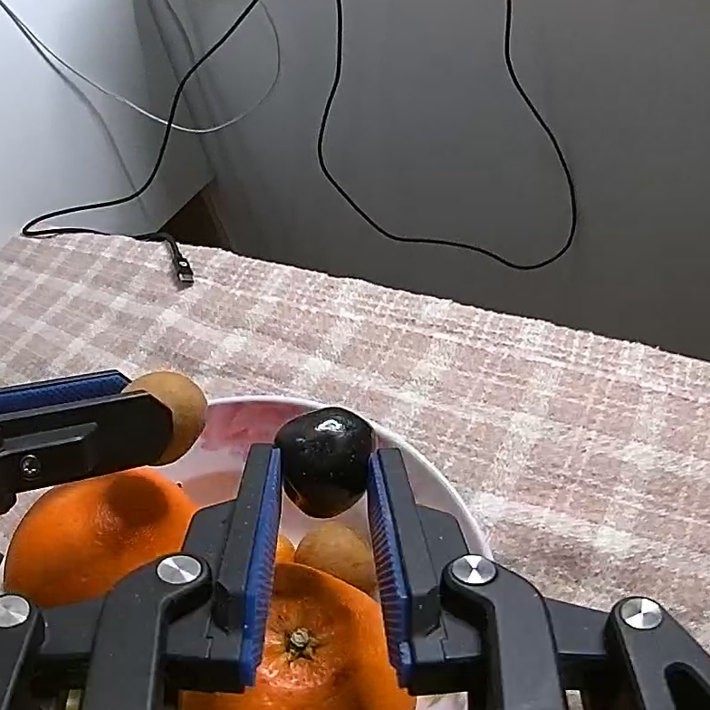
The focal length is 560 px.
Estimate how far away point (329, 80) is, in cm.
50.1
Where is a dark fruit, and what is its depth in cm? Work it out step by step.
Pixel: (326, 446)
Opposite edges: (318, 410), (339, 513)
Size in the image = √((339 - 318)² + (513 - 410)²) = 105 px
Actual size ≈ 2.4 cm
Distance = focal length · actual size / size in the image = 560 · 2.4 / 105 = 12.8 cm
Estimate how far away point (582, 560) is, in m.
0.16
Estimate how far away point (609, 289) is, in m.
0.51
